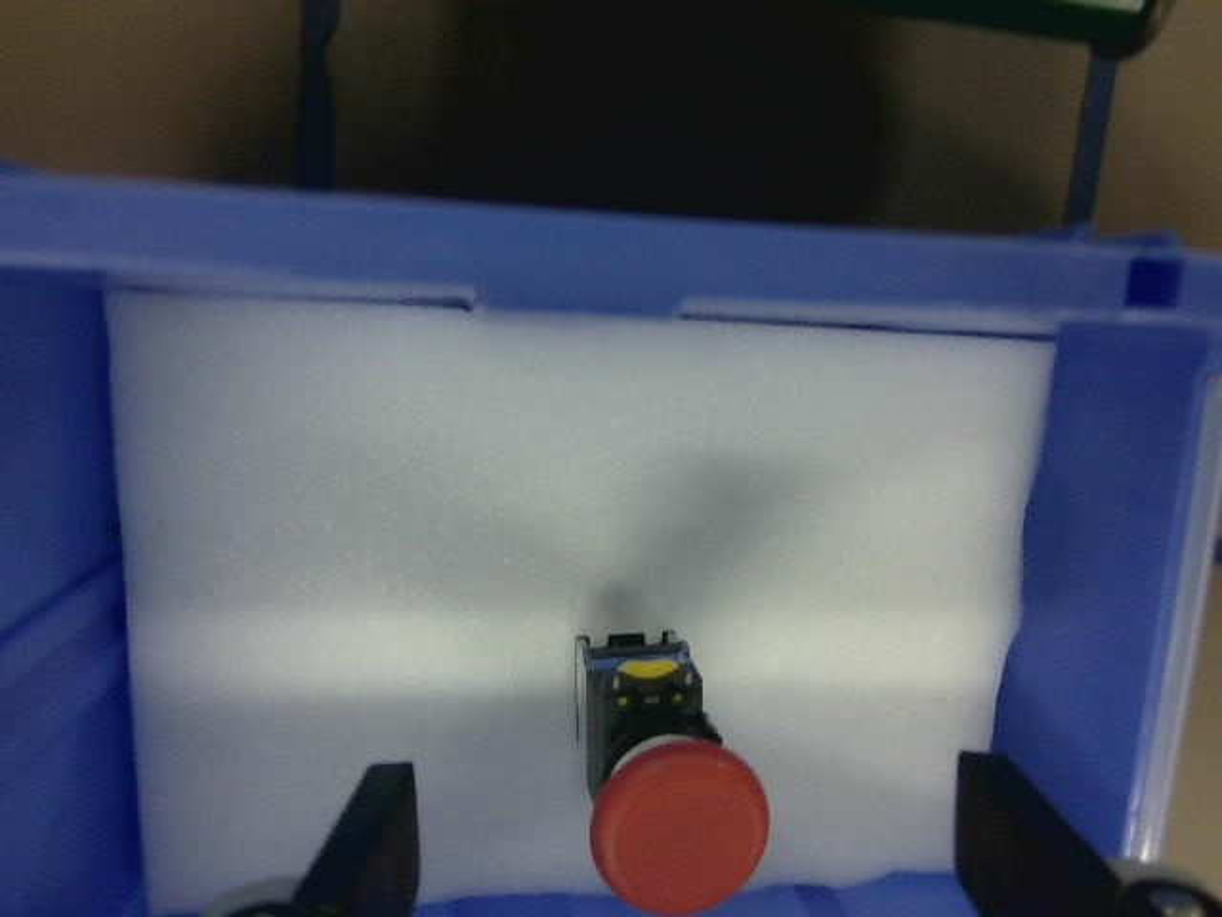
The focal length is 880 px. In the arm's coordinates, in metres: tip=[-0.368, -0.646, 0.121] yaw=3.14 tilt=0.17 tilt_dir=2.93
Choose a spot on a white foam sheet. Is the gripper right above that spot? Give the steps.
White foam sheet: at (384, 505)
Spot straight below the gripper: (625, 666)
Gap right in the picture ≈ -0.060 m
Gap up in the picture ≈ 0.037 m
Picture right, in the arm's axes = (cos(yaw), sin(yaw)) = (cos(3.14), sin(3.14)) = (-1.000, 0.002)
Picture up, in the arm's axes = (-sin(yaw), cos(yaw)) = (-0.002, -1.000)
Move = gap right × picture right + gap up × picture up = -0.060 × (-1.000, 0.002) + 0.037 × (-0.002, -1.000) = (0.060, -0.037) m
Target = tip + move = (-0.368, -0.646) + (0.060, -0.037) = (-0.308, -0.683) m
Length of the move = √(0.060² + (-0.037)²) = 0.070 m
Lined up (within 0.02 m)? 0.070 ≥ 0.02, so no
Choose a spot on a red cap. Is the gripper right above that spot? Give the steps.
Red cap: at (680, 812)
Spot straight below the gripper: (625, 666)
Gap right in the picture ≈ 0.004 m
Gap up in the picture ≈ -0.017 m
Picture right, in the arm's axes = (cos(yaw), sin(yaw)) = (cos(3.14), sin(3.14)) = (-1.000, 0.002)
Picture up, in the arm's axes = (-sin(yaw), cos(yaw)) = (-0.002, -1.000)
Move = gap right × picture right + gap up × picture up = 0.004 × (-1.000, 0.002) + (-0.017) × (-0.002, -1.000) = (-0.004, 0.017) m
Target = tip + move = (-0.368, -0.646) + (-0.004, 0.017) = (-0.372, -0.629) m
Length of the move = √((-0.004)² + 0.017²) = 0.017 m
Lined up (within 0.02 m)? 0.017 < 0.02, so yes
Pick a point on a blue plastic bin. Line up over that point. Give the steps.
Blue plastic bin: at (1093, 696)
Spot straight below the gripper: (625, 666)
Gap right in the picture ≈ 0.132 m
Gap up in the picture ≈ -0.021 m
Picture right, in the arm's axes = (cos(yaw), sin(yaw)) = (cos(3.14), sin(3.14)) = (-1.000, 0.002)
Picture up, in the arm's axes = (-sin(yaw), cos(yaw)) = (-0.002, -1.000)
Move = gap right × picture right + gap up × picture up = 0.132 × (-1.000, 0.002) + (-0.021) × (-0.002, -1.000) = (-0.132, 0.021) m
Target = tip + move = (-0.368, -0.646) + (-0.132, 0.021) = (-0.500, -0.625) m
Length of the move = √((-0.132)² + 0.021²) = 0.134 m
Lined up before moving (within 0.02 m)? 0.134 ≥ 0.02, so no
